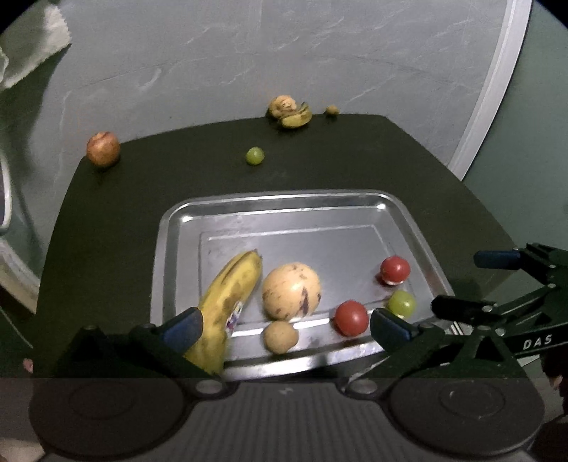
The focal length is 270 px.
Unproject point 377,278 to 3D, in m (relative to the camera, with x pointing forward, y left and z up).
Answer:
(0.289, -0.097, -0.035)

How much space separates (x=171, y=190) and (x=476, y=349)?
0.40 meters

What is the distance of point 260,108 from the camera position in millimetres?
527

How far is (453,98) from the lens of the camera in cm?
65.1

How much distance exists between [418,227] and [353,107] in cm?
42.5

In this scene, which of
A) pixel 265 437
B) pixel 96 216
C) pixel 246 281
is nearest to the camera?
pixel 265 437

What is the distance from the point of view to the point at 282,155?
0.44 metres

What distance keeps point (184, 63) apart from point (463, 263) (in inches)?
23.19

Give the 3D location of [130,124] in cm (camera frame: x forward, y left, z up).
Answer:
(44.4, 33.8, 25.9)

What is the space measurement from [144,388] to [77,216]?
40.5 cm

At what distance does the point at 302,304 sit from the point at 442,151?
35.63 inches

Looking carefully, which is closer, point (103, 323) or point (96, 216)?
point (103, 323)

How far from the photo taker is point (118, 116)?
0.42 m

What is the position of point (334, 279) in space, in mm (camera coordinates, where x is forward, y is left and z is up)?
(285, -48, -34)

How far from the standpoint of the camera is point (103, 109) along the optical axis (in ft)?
1.28

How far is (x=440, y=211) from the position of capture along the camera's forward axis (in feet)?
1.25

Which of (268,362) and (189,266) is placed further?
(189,266)

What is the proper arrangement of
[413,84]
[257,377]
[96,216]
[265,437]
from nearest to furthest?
[265,437] → [257,377] → [96,216] → [413,84]

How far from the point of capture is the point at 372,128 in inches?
22.14

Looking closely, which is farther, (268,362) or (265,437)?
(268,362)

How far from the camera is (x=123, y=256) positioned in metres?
0.28

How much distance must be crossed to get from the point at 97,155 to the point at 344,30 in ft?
1.84

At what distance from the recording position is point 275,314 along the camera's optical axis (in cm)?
22.5
